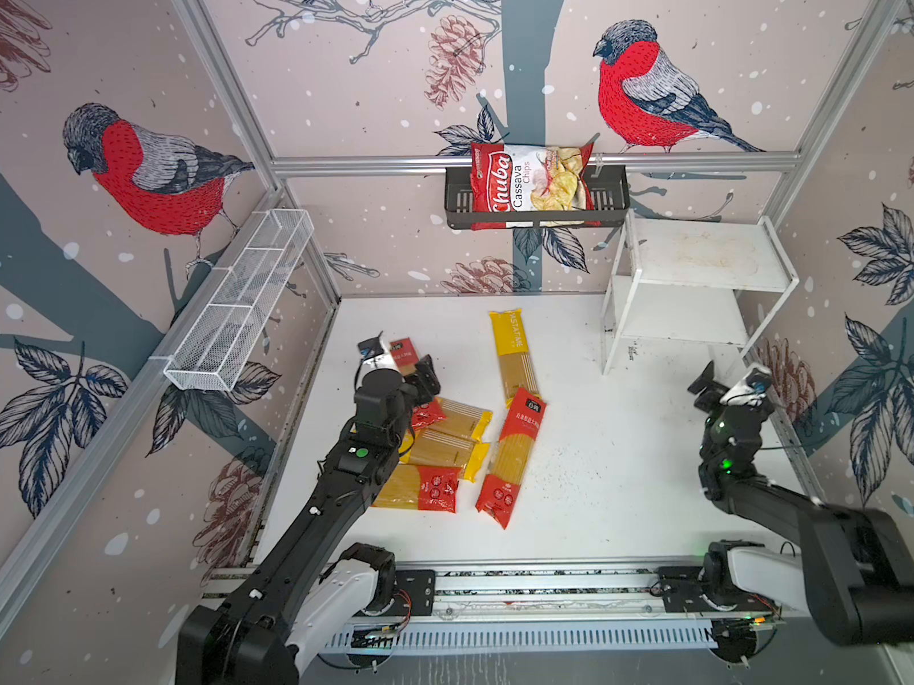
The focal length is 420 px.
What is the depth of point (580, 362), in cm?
108.2
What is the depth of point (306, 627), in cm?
49.0
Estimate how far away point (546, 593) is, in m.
0.756
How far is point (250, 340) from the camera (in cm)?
73.3
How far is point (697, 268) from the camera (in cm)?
82.2
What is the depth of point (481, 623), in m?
0.718
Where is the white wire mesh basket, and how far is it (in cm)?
(212, 351), 71.7 cm
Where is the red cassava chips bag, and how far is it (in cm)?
(519, 184), 88.7 cm
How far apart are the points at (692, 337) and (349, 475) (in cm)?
74.0
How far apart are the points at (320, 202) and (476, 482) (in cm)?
78.2
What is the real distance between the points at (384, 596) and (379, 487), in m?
0.226
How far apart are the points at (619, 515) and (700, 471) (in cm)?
22.6
